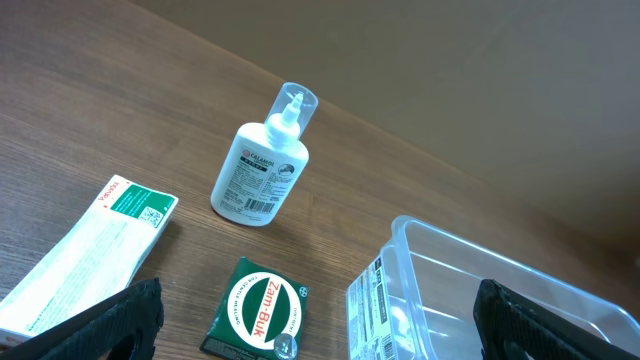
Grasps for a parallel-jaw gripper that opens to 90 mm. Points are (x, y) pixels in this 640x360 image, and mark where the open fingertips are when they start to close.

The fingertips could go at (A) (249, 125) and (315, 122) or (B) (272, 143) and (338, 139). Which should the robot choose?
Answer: A

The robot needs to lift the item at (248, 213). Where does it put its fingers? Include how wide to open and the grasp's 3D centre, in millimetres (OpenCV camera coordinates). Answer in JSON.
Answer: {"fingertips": [[250, 109], [318, 138]], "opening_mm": 59, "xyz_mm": [-29, -45, 260]}

